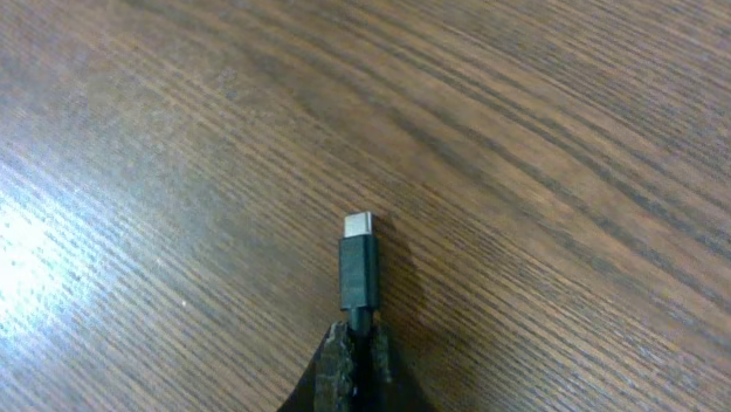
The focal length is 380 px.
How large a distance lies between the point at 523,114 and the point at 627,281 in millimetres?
52

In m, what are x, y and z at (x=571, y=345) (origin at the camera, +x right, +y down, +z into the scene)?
(0.053, 0.036, 0.096)

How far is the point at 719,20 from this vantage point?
10.8 cm

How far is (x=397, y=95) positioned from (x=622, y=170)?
2.58 inches

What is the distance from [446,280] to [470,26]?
7.6 cm

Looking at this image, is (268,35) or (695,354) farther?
(268,35)

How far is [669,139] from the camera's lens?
0.103 metres

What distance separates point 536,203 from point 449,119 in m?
0.033

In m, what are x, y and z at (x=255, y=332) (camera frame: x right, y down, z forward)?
(-0.030, 0.035, 0.103)

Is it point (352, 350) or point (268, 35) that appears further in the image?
point (268, 35)

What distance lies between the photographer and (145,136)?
11.6 cm

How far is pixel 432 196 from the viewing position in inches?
4.15

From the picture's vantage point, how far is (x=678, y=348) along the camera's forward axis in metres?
0.094

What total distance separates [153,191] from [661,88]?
0.149 metres

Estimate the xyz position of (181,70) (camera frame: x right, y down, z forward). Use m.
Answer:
(-0.058, -0.043, 0.119)

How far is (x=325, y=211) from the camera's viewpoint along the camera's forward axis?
0.107 meters

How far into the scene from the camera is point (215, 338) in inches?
4.09

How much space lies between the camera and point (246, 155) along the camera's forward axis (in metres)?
0.112

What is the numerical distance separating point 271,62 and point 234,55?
0.013m

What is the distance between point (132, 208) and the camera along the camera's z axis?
0.368 feet
